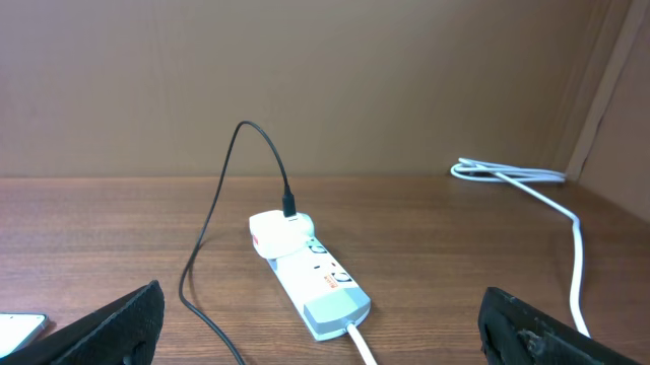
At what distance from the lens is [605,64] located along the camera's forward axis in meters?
0.605

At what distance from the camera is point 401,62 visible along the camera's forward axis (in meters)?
0.580

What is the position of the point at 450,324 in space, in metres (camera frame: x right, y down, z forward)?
(0.128, 0.143, 0.325)

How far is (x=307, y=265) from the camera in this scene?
361 millimetres

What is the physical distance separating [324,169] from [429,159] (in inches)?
8.37

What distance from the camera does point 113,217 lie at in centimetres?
49.4

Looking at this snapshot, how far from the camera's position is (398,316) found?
33.2 cm

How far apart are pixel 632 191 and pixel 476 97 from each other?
302 millimetres

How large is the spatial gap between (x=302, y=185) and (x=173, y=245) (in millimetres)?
254

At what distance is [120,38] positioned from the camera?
53.4 centimetres

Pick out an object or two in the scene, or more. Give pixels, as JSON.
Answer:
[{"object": "cable", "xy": [205, 225]}]

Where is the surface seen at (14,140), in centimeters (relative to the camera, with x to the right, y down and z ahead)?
(-55.8, -7.5, 59.4)

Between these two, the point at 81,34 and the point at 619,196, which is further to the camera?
the point at 619,196

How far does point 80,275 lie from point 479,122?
68.0 centimetres

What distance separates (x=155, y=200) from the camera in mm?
544

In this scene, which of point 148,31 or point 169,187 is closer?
point 148,31

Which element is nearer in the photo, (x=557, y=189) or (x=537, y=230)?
(x=537, y=230)

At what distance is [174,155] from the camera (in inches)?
24.70
